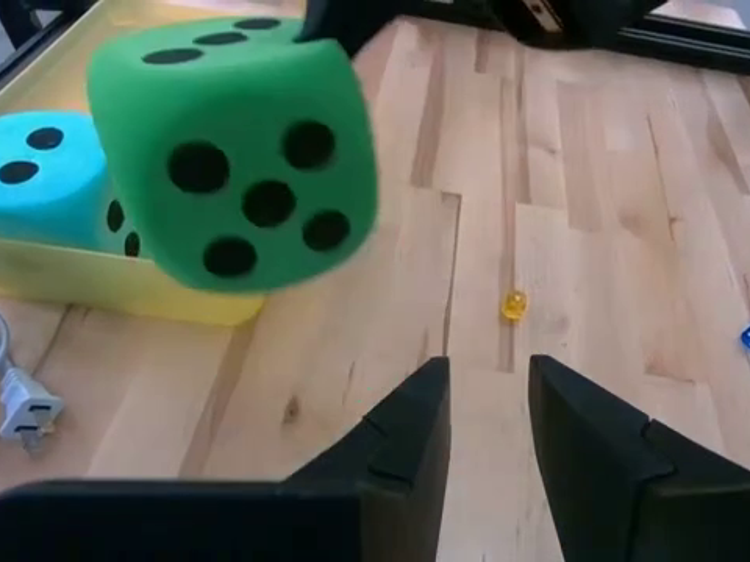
Prompt: Tell me: right or left, which direction moves the gripper away from the yellow tray at pixel (24,270)?
Response: right

Prompt: Would the fingertips move past the plug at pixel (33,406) with the gripper advancing 0.2m?
Response: yes

Prompt: do the fingertips undershoot the yellow tray at pixel (24,270) when the gripper goes 0.1m forward?
Response: yes

Prompt: Gripper needs clearance from the plug. Right or left?
Response: right

Prompt: The plug doesn't move. Which direction in the frame, up or down, does the yellow tray at pixel (24,270) have to travel to reach it?
Response: down

